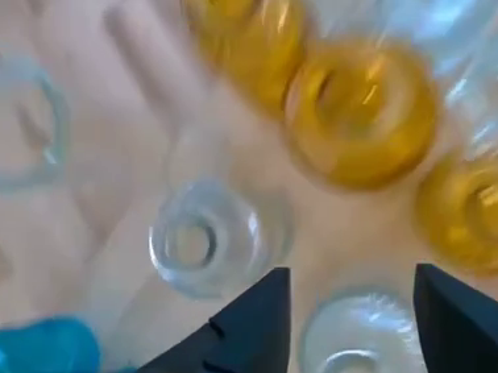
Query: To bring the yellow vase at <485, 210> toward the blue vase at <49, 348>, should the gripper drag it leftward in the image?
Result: yes
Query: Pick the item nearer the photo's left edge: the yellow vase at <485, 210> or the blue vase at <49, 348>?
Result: the blue vase
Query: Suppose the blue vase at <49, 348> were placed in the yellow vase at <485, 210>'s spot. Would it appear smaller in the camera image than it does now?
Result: no
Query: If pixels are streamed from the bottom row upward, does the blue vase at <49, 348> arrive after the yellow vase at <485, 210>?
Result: no
